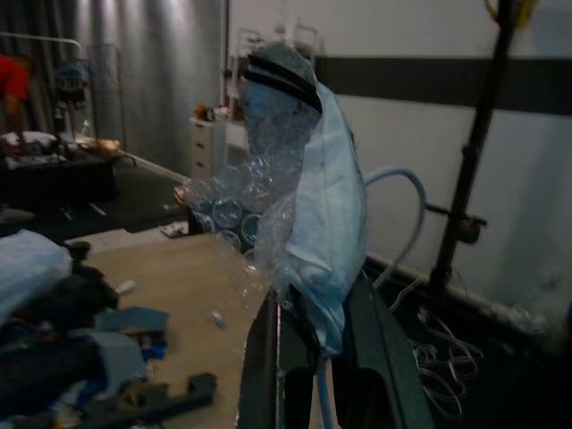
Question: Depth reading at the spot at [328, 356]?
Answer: roughly 7.2 centimeters

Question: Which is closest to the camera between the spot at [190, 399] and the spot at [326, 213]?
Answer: the spot at [326, 213]

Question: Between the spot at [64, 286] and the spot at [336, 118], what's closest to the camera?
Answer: the spot at [336, 118]

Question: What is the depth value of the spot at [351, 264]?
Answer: roughly 7.4 centimeters

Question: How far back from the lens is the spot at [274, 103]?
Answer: roughly 12.2 centimeters

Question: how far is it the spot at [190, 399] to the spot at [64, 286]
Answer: roughly 24.5 centimeters

